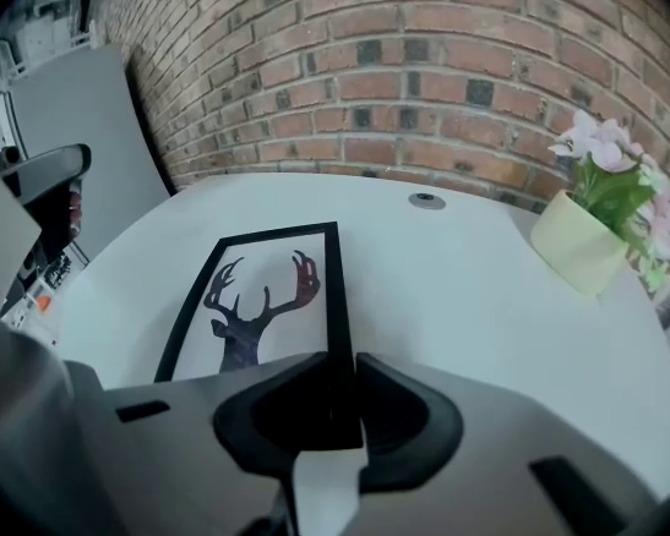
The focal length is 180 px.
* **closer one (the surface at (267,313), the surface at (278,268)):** The surface at (267,313)
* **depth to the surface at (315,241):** 200 millimeters
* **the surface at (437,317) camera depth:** 135 millimeters
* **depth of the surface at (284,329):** 138 millimeters
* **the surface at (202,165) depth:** 563 millimeters
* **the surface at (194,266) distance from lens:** 213 millimeters
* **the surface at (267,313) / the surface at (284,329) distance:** 21 millimeters
